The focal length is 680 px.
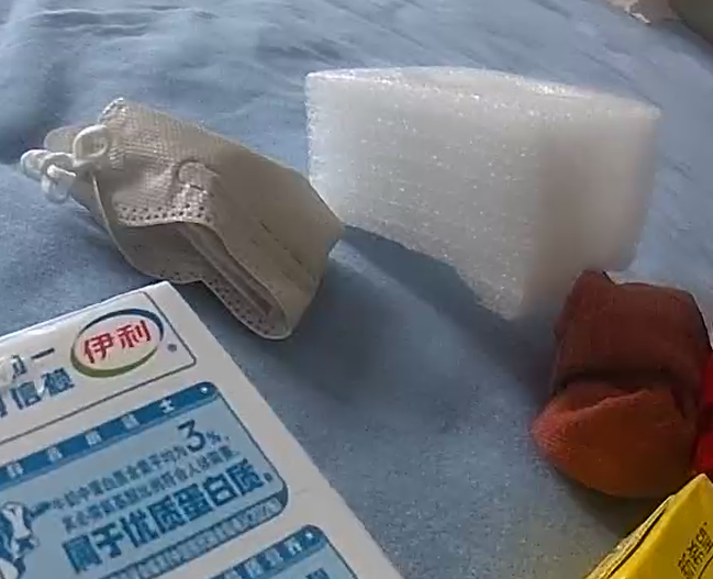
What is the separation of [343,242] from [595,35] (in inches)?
29.19

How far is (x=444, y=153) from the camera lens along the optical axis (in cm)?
17.6

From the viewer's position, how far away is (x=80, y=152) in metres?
0.173

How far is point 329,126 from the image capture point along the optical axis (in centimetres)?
20.4

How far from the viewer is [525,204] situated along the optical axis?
0.538 ft

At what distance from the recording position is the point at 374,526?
0.460 ft

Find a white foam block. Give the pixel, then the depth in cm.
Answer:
(474, 181), 17.2 cm

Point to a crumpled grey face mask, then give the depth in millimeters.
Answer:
(210, 214), 163 millimeters

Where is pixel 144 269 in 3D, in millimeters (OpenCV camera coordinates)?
(-56, -6, 175)

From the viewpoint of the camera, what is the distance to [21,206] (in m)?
0.183

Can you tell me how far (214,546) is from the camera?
3.17 inches

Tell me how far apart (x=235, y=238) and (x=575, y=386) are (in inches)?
3.81

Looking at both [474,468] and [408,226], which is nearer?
[474,468]

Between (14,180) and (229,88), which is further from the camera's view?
(229,88)

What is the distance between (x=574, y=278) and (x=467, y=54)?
32.7 centimetres

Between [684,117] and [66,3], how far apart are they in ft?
1.983

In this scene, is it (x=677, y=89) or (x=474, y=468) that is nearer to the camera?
(x=474, y=468)

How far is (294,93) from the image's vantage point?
0.302 m

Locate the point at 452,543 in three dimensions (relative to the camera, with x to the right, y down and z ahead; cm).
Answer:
(2.3, 5.6, 14.5)
